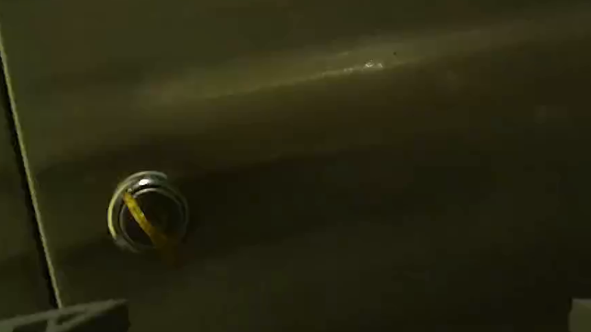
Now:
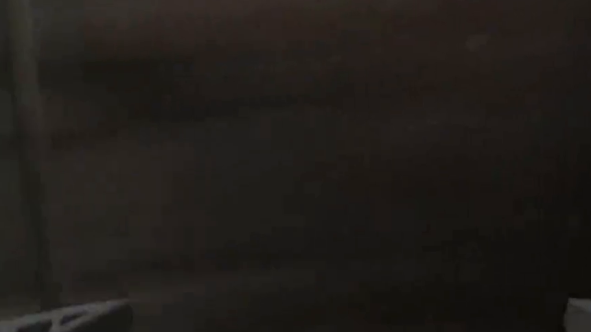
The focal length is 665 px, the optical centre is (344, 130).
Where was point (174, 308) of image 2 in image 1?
out of view
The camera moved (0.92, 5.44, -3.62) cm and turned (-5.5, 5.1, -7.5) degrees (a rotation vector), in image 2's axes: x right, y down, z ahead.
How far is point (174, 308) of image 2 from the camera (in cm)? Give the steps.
In image 1: out of view, so can't triangulate
Depth by eye ≈ 22.9 cm
